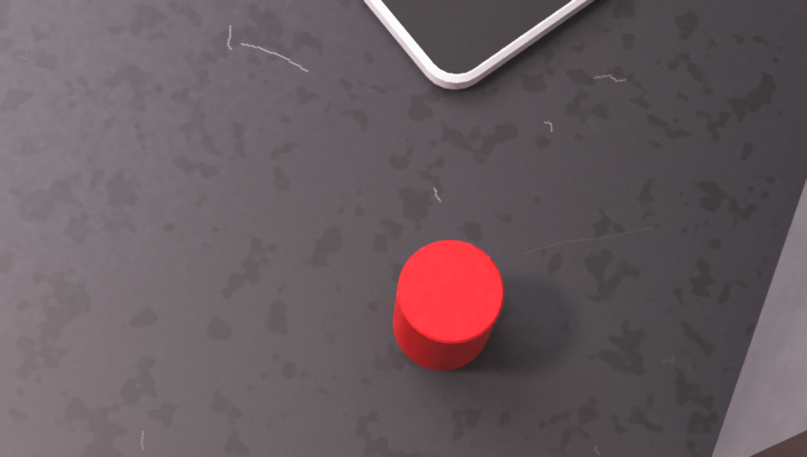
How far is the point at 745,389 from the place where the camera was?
35.7cm

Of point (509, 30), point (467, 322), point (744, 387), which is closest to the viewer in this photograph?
point (467, 322)

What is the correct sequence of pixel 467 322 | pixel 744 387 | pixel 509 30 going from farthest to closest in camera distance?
pixel 509 30 > pixel 744 387 > pixel 467 322

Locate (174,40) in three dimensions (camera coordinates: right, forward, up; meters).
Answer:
(-0.069, 0.396, 0.057)

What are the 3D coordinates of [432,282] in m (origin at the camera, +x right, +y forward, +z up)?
(0.008, 0.339, -0.014)

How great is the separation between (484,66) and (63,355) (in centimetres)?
14.8

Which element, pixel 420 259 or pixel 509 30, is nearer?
pixel 420 259

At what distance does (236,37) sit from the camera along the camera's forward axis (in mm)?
397

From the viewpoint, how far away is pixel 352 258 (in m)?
0.377

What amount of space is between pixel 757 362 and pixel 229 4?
0.618 ft

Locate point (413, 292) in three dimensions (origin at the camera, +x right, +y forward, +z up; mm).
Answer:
(3, 338, -17)

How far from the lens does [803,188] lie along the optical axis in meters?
0.389

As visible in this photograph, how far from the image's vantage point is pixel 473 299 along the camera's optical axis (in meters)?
0.338

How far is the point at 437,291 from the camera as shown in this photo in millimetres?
338

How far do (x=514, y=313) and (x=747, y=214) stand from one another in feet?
0.252

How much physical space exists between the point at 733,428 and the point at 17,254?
0.675 ft

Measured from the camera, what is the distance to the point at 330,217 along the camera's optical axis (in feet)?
1.250

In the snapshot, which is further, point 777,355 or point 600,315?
point 600,315

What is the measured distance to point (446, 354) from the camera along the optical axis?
1.141 ft

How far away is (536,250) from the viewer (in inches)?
14.98

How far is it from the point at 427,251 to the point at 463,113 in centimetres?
6.7

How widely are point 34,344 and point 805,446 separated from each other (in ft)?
0.680

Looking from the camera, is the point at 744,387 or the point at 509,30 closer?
the point at 744,387
